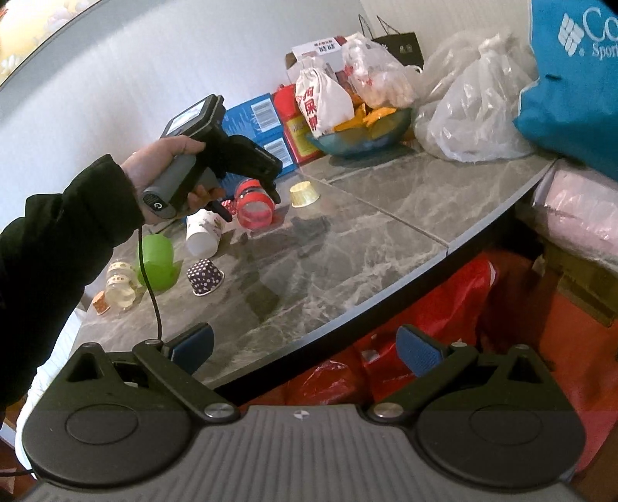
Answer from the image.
From the viewpoint of this photo, the spot at [287, 95] is 23.7 inches away.
From the lens, the spot at [377, 340] is about 15.4 inches away.
Looking at the spot at [77, 148] and the spot at [354, 372], the camera sits closer to the spot at [354, 372].
